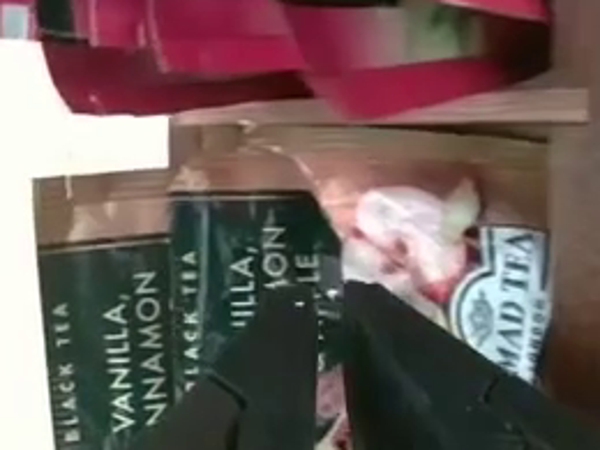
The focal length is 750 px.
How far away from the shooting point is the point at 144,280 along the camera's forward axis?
135mm

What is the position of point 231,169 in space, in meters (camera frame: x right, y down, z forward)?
(-0.012, -0.010, 0.134)

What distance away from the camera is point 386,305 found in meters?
0.10

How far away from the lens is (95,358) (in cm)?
13.5

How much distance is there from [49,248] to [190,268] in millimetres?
26

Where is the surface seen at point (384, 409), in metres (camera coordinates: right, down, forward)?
(0.009, 0.021, 0.087)

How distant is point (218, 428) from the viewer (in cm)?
6.5

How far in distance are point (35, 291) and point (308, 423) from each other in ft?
0.70

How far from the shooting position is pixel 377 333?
8.8 centimetres

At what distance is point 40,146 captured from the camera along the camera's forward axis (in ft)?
0.81

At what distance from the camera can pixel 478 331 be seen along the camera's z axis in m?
0.12

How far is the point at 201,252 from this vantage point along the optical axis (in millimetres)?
135

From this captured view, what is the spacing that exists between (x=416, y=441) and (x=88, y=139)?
0.18 m

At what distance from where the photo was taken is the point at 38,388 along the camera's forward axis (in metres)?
0.26

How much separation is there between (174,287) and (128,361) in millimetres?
16

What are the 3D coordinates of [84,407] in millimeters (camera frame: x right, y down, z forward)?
(-39, 33, 135)
